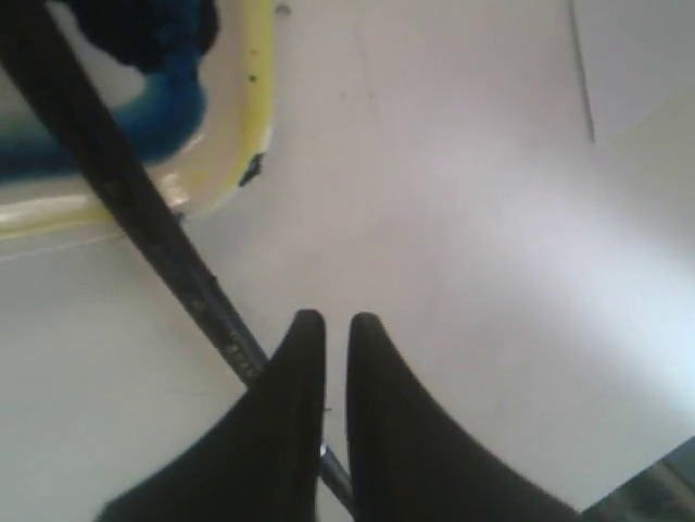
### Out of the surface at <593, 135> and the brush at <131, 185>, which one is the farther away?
I think the surface at <593, 135>.

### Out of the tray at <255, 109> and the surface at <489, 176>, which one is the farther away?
I think the surface at <489, 176>.

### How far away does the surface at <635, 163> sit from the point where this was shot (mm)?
Maybe 240 millimetres.

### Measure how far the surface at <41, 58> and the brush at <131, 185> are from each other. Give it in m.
Looks like 0.035 metres.

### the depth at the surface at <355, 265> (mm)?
Roughly 200 millimetres.

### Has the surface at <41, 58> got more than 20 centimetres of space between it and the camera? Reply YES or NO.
NO

